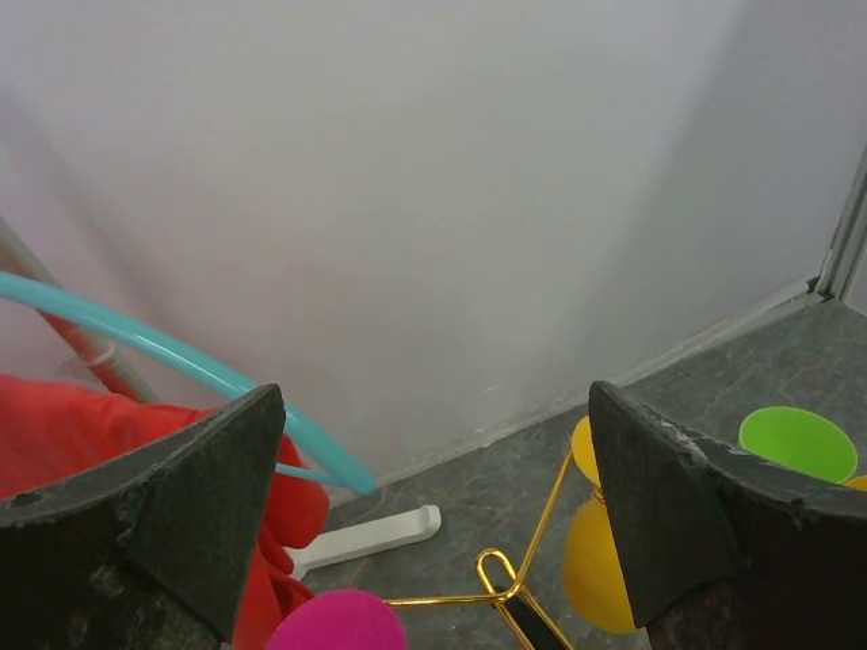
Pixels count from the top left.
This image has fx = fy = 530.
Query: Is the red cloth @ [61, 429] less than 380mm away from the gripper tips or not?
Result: yep
